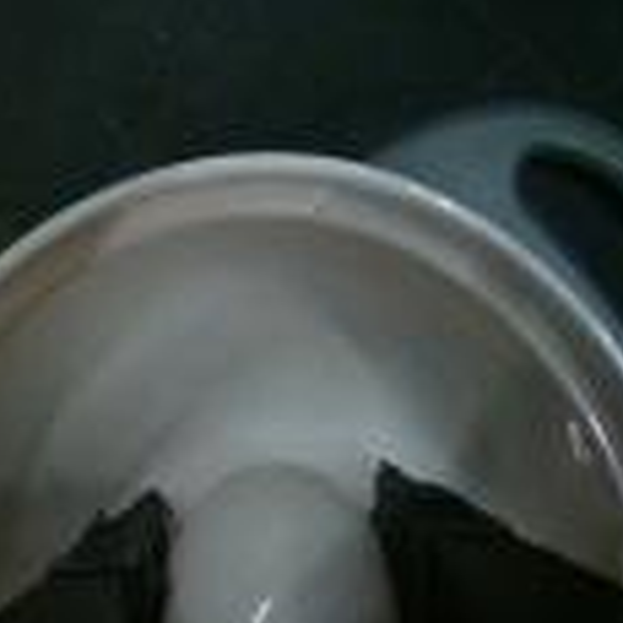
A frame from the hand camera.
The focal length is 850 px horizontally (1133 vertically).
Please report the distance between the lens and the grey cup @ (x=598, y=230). 150 mm
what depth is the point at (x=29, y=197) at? 141 mm
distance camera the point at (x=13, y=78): 140 mm
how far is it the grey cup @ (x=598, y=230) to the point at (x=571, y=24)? 26 mm
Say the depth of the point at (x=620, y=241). 150 mm
